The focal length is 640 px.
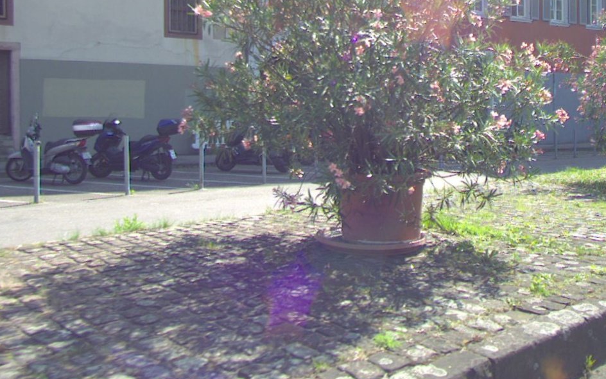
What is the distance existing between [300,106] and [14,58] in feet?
48.1

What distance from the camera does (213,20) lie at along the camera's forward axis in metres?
4.10

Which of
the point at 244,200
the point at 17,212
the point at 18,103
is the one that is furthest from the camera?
the point at 18,103

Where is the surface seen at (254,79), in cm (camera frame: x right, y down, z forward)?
(-40, -87, 524)

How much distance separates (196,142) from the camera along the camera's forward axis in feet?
15.1

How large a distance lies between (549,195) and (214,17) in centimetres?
577

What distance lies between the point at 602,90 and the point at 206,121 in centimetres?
680

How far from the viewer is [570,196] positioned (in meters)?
8.23

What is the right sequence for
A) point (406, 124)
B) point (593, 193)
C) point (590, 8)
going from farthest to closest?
point (590, 8) → point (593, 193) → point (406, 124)

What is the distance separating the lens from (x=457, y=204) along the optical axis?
24.7 feet

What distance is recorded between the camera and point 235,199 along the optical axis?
1170 centimetres

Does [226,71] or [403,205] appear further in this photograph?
[403,205]

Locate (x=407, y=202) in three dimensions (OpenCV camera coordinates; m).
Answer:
(1.28, 0.14, 7.81)

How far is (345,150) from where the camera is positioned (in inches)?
170

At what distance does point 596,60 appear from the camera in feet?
31.8

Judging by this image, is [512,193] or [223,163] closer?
[223,163]

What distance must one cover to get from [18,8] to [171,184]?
266 inches

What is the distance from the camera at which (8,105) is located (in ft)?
54.3

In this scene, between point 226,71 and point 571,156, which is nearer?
point 226,71

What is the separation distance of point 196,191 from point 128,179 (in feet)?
4.86

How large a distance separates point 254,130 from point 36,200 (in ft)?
26.4

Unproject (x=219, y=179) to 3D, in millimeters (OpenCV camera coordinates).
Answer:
(-1932, -233, 14962)

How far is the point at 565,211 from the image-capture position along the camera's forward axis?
6890 mm
